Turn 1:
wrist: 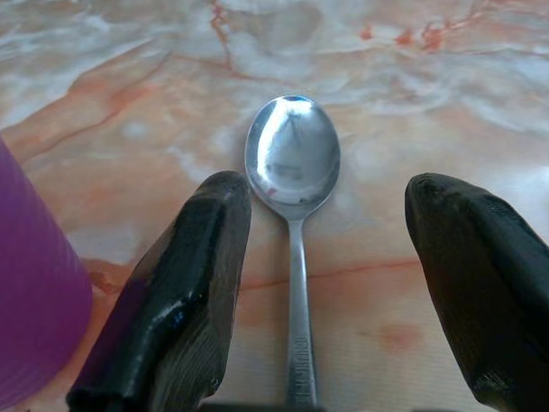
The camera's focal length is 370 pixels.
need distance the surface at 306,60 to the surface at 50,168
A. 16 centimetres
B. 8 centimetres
A. 16 centimetres

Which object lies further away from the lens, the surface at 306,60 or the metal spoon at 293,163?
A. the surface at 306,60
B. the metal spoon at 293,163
A. the surface at 306,60

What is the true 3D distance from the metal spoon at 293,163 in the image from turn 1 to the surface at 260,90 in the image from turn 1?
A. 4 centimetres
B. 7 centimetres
B. 7 centimetres

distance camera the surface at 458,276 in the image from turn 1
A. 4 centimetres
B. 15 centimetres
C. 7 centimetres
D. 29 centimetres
C. 7 centimetres

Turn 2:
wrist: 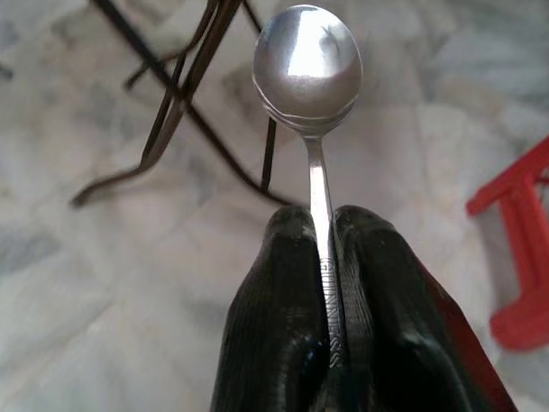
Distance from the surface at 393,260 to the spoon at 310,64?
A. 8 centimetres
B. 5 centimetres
A. 8 centimetres

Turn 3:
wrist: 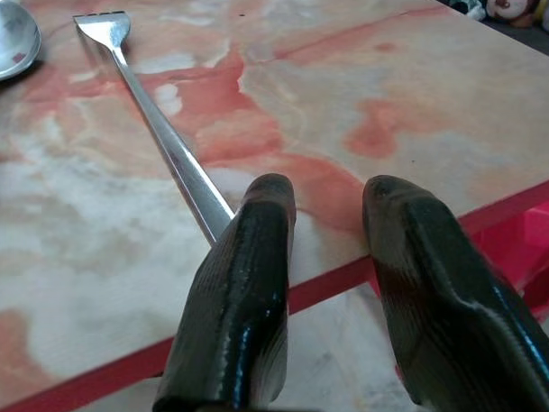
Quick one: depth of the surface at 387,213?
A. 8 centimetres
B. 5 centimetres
A. 8 centimetres

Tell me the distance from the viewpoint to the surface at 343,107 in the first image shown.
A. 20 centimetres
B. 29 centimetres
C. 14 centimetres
A. 20 centimetres

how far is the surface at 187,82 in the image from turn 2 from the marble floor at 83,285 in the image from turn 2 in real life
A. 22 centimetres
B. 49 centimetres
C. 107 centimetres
B. 49 centimetres

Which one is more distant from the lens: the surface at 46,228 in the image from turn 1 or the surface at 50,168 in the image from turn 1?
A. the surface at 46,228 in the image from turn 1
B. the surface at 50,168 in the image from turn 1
B. the surface at 50,168 in the image from turn 1

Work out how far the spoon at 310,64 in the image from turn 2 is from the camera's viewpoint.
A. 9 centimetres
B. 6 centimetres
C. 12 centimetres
C. 12 centimetres

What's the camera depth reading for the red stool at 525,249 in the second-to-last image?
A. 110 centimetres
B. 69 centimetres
B. 69 centimetres

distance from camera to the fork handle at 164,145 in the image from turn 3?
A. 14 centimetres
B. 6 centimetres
A. 14 centimetres

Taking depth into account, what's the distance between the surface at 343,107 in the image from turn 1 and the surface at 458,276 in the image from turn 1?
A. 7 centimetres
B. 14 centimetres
B. 14 centimetres

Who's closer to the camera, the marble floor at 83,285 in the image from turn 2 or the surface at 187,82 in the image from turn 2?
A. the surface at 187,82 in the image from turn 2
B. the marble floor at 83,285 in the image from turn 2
A. the surface at 187,82 in the image from turn 2

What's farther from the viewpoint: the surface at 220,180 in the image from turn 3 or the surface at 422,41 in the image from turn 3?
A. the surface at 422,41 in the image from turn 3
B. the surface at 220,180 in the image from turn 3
A. the surface at 422,41 in the image from turn 3

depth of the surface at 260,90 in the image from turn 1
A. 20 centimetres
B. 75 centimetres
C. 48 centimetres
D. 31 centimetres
A. 20 centimetres

